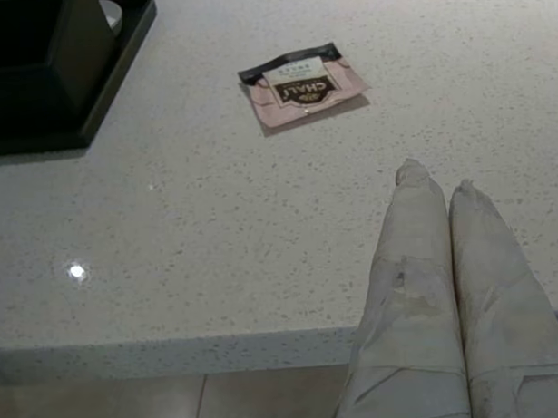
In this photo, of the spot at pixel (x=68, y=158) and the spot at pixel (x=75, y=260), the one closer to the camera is the spot at pixel (x=75, y=260).
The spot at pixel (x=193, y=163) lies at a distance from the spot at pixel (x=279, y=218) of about 4 in.
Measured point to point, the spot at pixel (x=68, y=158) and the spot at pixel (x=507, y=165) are 13 in apart.
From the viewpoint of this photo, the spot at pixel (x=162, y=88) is 22 in away.
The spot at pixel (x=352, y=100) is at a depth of 19 in.
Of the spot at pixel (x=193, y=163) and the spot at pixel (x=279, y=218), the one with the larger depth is the spot at pixel (x=193, y=163).
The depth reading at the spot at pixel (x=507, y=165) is 15 in.
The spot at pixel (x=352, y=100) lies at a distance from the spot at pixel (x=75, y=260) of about 9 in.
